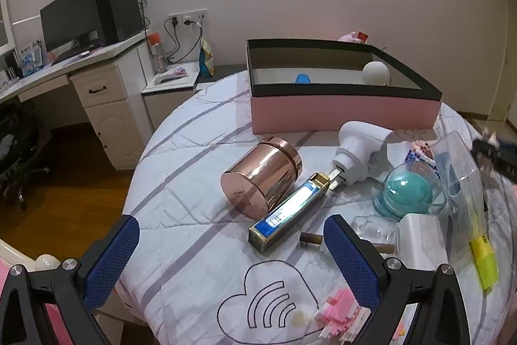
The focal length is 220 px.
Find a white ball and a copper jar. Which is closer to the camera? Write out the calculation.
White ball: at (376, 73), depth ≈ 22.9 cm
Copper jar: at (257, 182), depth ≈ 14.8 cm
Compare the depths: 14.8 < 22.9
Closer: copper jar
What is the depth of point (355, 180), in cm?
17.3
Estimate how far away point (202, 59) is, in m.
1.183
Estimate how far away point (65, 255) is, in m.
0.821
